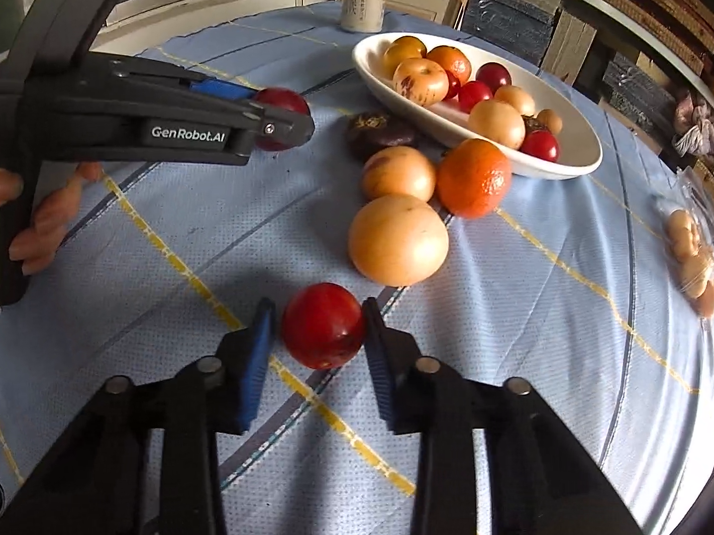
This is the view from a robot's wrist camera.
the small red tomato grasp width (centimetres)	3.2
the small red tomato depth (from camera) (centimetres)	10.3
